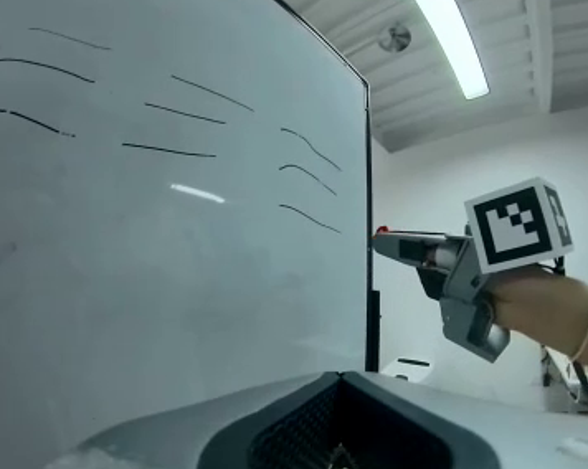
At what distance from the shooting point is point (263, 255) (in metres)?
0.311

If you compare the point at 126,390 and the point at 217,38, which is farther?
the point at 217,38

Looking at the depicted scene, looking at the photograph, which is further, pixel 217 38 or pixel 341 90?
pixel 341 90

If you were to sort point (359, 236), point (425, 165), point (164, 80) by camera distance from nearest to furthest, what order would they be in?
point (164, 80) → point (359, 236) → point (425, 165)

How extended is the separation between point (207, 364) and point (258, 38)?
45.8 cm

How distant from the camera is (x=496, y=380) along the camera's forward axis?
4.332 feet

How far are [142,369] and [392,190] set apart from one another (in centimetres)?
238.3

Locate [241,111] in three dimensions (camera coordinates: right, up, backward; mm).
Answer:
(-71, 162, -312)

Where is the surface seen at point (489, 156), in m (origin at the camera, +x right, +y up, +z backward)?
(1.632, 0.686, -1.682)

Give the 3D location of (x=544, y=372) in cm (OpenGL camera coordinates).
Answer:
(174.8, -99.4, -110.4)

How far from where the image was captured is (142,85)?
22.9cm

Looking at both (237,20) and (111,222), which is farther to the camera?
(237,20)

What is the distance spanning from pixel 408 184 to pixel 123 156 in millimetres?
2327

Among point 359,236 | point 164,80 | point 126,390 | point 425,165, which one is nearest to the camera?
point 126,390

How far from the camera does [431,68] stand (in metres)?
1.587

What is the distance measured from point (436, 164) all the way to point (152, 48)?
2325 mm

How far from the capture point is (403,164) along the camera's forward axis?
2228mm

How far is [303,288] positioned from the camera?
347 millimetres

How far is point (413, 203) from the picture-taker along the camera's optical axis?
81.98 inches

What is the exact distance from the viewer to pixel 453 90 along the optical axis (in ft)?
5.588

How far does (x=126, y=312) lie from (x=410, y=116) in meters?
2.601

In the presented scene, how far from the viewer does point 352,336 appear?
408 mm

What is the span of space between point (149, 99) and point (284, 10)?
35.2cm
